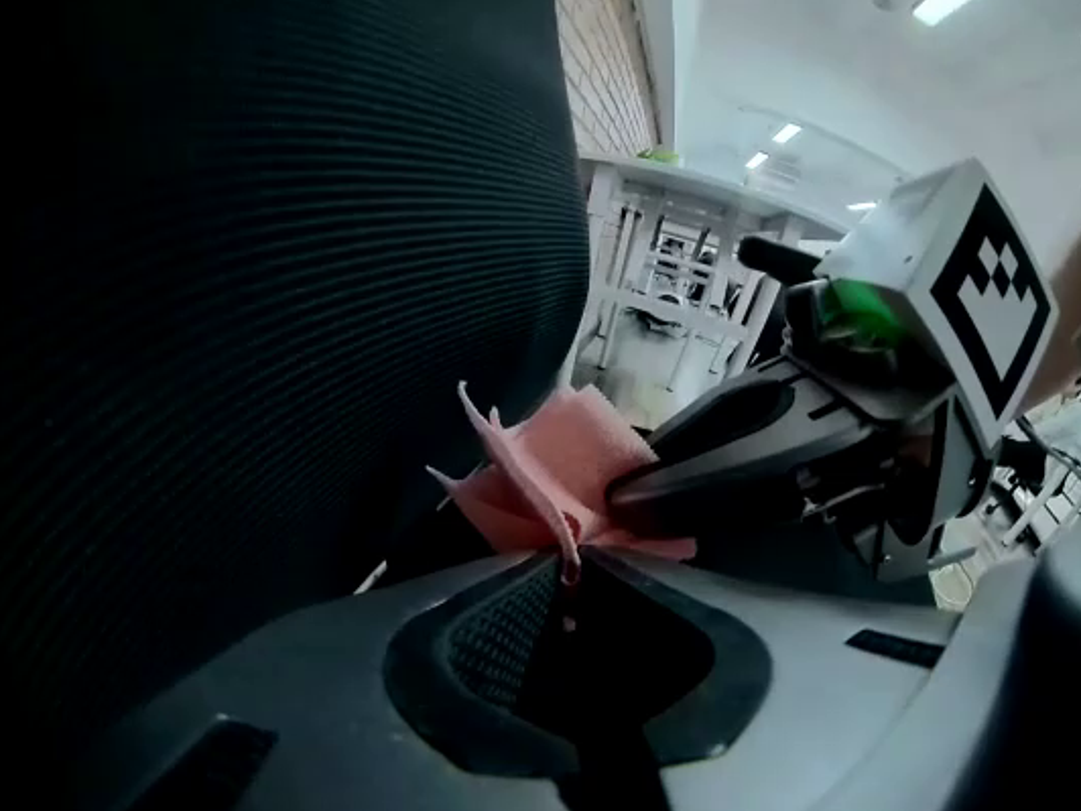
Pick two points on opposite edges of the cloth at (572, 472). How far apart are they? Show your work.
Actual size ≈ 7.6 cm
Edges: (492, 545), (626, 424)
Apparent size = √((626 - 492)² + (545 - 424)²) = 181 px
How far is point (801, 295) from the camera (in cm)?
11.9
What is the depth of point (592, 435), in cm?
13.0
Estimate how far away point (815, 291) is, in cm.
11.2
